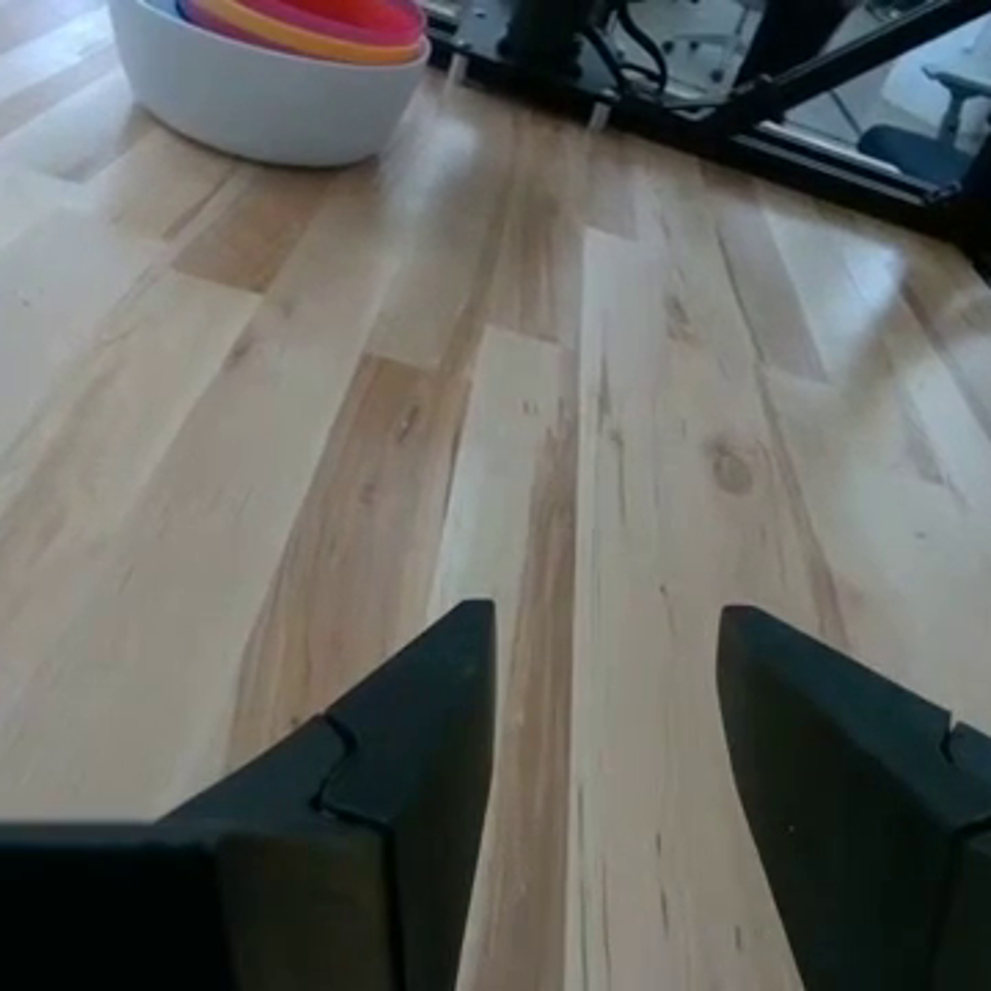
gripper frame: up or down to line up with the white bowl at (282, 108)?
up

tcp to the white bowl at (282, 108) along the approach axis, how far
approx. 0.360 m

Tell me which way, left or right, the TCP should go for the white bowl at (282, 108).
left

